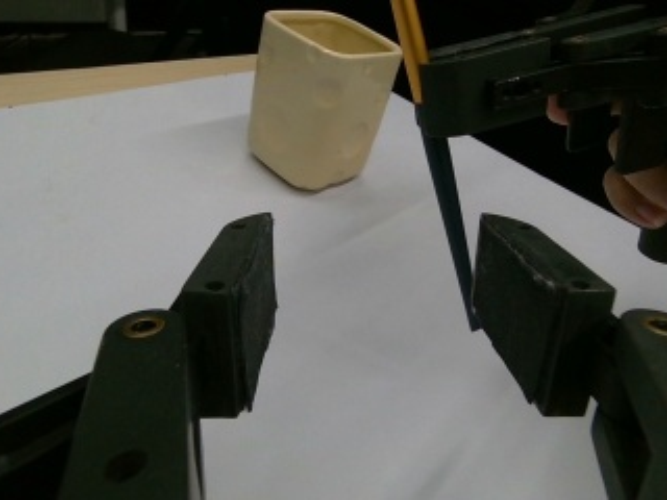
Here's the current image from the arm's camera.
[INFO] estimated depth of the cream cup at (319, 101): 295 mm
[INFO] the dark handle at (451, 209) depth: 163 mm
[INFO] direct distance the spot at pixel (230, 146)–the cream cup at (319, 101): 113 mm
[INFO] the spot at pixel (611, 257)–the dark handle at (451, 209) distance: 306 mm
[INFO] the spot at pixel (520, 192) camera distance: 440 mm
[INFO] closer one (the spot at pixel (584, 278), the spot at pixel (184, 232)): the spot at pixel (584, 278)
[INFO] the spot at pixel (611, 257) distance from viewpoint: 391 mm
